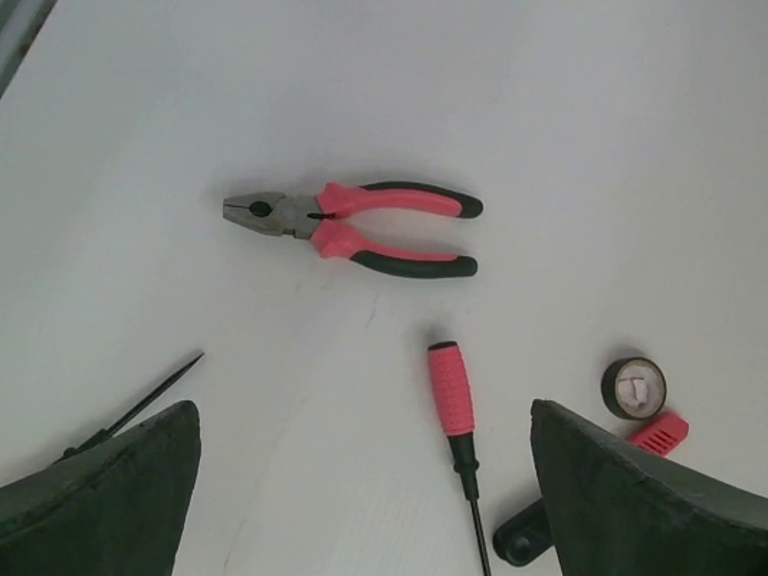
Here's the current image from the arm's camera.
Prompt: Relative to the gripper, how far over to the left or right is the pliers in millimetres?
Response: 61 mm to the left.

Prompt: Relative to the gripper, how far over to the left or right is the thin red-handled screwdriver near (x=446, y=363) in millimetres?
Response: 47 mm to the right.

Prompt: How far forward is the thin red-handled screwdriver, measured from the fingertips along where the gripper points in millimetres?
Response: 125 mm.

